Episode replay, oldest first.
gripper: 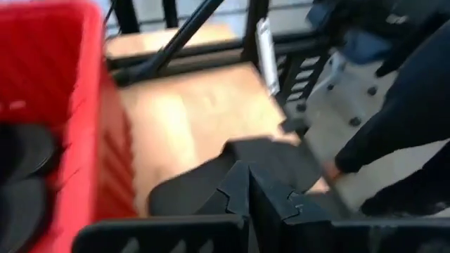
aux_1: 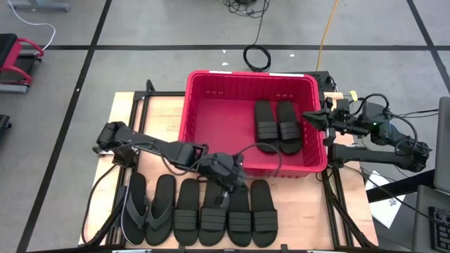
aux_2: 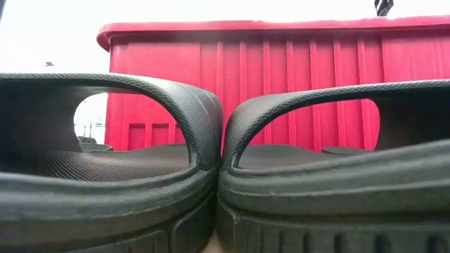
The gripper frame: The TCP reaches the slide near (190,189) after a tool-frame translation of 6 centimetres to the left, 14 centimetres down and 19 centimetres forward.
